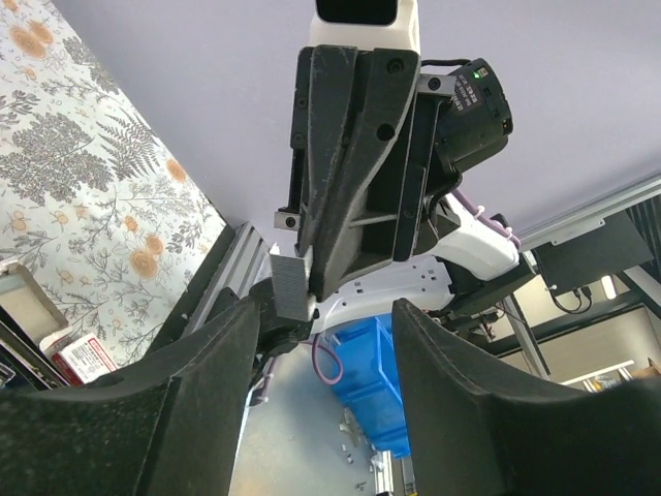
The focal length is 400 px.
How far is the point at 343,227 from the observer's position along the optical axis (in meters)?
0.150

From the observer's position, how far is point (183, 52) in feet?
2.104

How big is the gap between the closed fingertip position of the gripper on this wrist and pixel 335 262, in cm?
1.6

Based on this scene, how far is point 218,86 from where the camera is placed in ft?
2.196

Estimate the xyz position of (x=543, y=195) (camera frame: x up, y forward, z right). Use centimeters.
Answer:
(11.1, 76.7, 40.6)

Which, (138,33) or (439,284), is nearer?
(439,284)

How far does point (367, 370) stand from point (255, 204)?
1.275ft

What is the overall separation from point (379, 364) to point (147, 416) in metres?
0.734

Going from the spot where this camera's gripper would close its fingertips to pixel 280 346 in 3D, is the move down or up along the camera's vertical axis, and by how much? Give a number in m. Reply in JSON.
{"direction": "down", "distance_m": 0.094}

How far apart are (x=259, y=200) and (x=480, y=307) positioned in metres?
0.457

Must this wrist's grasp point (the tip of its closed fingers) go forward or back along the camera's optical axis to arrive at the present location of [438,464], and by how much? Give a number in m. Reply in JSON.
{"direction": "back", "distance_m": 0.065}

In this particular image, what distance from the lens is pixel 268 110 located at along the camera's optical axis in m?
0.694

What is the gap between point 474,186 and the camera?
2.468 ft

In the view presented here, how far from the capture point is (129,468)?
0.198 ft

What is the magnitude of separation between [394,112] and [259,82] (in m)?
0.560

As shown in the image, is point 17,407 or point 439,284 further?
point 439,284

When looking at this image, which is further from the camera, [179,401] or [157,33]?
[157,33]

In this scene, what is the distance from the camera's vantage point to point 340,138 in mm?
175

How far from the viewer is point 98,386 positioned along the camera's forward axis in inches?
2.74

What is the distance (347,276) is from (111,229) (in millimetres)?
407

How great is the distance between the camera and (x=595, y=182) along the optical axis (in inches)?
29.64

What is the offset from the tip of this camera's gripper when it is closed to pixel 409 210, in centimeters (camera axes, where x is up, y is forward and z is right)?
(4.1, 5.6, 4.3)

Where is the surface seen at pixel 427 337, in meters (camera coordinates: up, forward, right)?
(-0.021, 0.102, 0.024)

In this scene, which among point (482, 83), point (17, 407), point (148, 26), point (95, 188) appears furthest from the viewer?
point (148, 26)

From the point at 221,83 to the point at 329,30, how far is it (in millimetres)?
522

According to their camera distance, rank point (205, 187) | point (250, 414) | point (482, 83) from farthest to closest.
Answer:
1. point (205, 187)
2. point (250, 414)
3. point (482, 83)

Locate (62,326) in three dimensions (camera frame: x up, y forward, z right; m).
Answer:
(-0.066, 0.362, -0.247)
